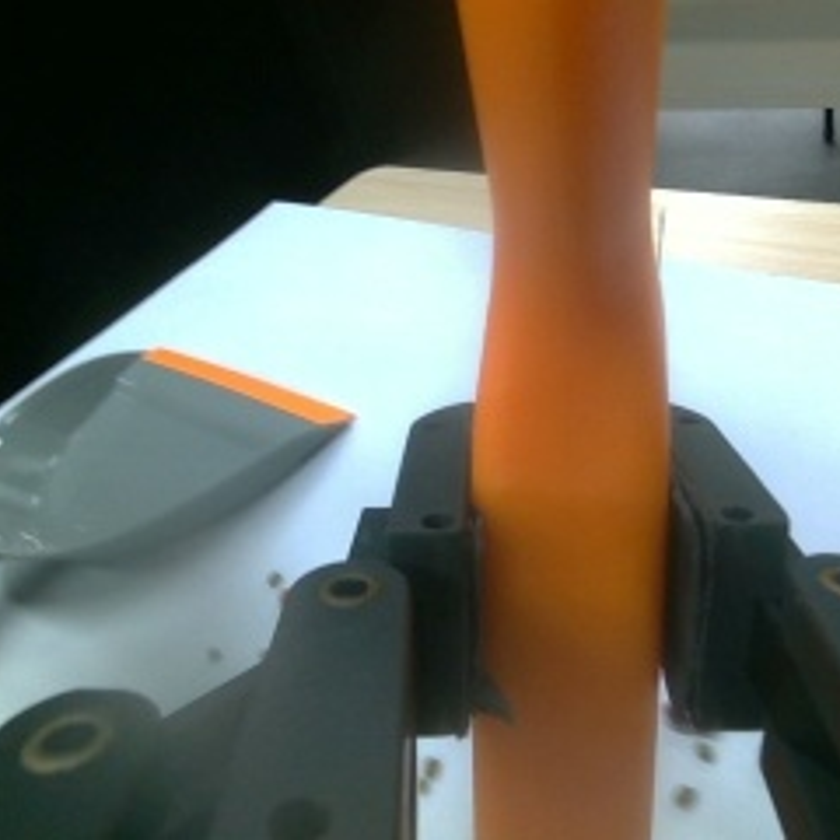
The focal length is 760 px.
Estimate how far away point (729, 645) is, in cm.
7.8
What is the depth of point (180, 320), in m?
0.50
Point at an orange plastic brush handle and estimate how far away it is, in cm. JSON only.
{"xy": [561, 54], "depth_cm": 6.9}
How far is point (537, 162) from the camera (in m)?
0.07
